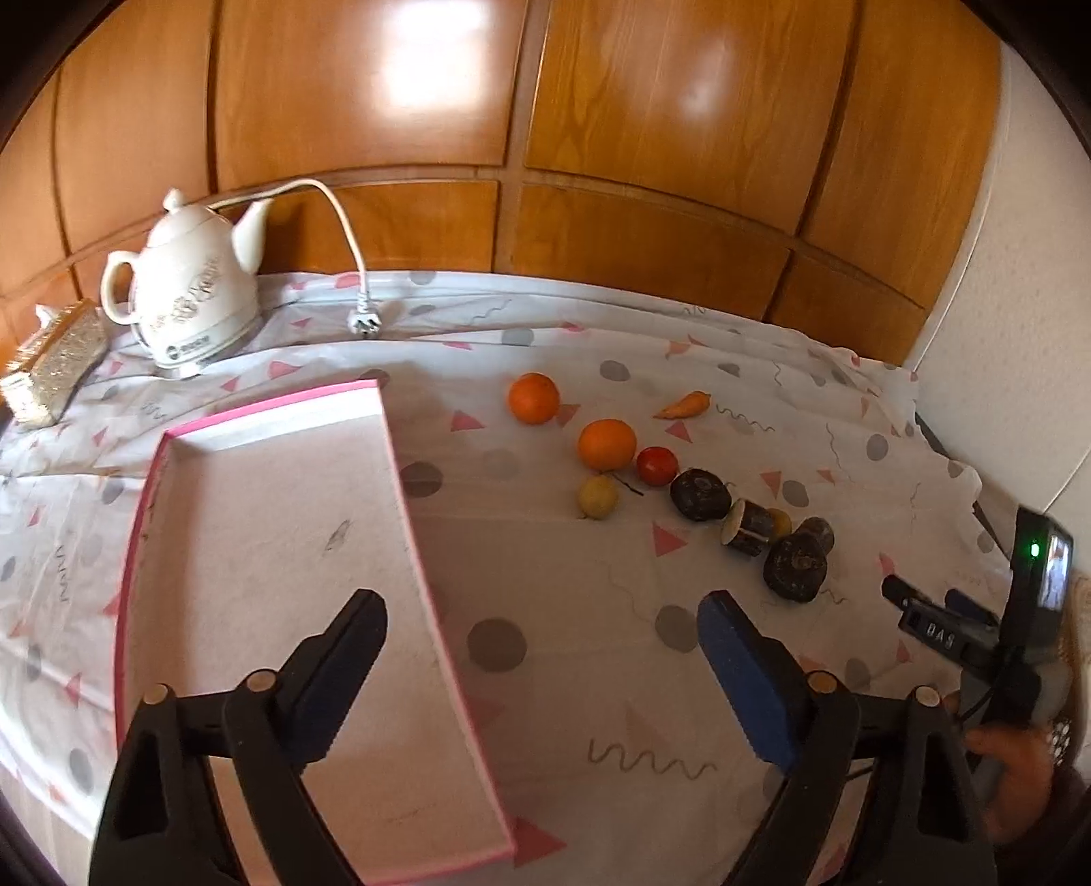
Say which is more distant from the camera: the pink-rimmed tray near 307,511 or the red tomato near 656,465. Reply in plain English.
Of the pink-rimmed tray near 307,511 and the red tomato near 656,465, the one farther from the camera is the red tomato.

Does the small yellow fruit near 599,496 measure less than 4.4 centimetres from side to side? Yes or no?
Yes

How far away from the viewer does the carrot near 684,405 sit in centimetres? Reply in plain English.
Measured from the camera, the carrot near 684,405 is 35.8 centimetres away.

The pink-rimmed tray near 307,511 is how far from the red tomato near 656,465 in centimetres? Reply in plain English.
Measured in 3D, the distance from the red tomato near 656,465 to the pink-rimmed tray near 307,511 is 23.6 centimetres.

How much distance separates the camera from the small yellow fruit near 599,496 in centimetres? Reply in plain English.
In this image, the depth of the small yellow fruit near 599,496 is roughly 26.1 centimetres.

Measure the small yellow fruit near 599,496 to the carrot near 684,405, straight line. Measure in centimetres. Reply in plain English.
The 3D distance between the small yellow fruit near 599,496 and the carrot near 684,405 comes to 15.4 centimetres.

